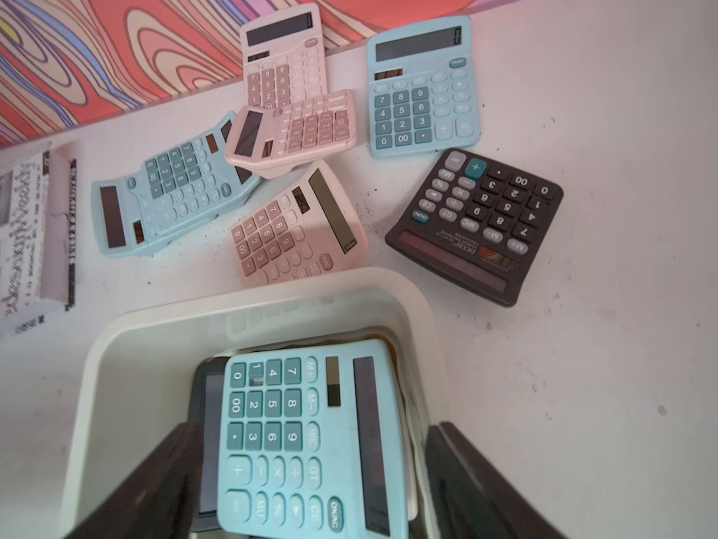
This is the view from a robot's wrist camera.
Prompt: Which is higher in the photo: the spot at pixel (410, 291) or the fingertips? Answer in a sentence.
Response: The spot at pixel (410, 291) is higher in the photo.

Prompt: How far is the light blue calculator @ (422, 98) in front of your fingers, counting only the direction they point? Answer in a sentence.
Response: The forward distance from the fingertips along the approach axis to the light blue calculator @ (422, 98) is 334 mm.

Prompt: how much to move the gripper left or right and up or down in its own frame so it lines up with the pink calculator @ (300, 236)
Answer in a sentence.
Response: Aligning the claw with the pink calculator @ (300, 236) in the gripper's frame takes 24 mm left and 28 mm down.

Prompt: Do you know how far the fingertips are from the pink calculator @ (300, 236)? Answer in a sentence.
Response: Right now, the pink calculator @ (300, 236) is 245 mm from the gripper tips.

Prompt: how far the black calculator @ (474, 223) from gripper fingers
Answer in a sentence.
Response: From the fingertips, the distance to the black calculator @ (474, 223) comes to 256 mm.

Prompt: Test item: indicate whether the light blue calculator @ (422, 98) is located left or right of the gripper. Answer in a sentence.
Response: From the hand's current position, the light blue calculator @ (422, 98) is to the right.

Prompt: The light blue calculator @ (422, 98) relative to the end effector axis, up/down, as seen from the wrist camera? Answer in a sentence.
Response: Looking through the wrist camera, the vertical separation between the gripper's forward line and the light blue calculator @ (422, 98) is 97 mm up.

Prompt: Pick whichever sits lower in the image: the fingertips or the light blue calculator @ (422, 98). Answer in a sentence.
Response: The fingertips are lower in the image.

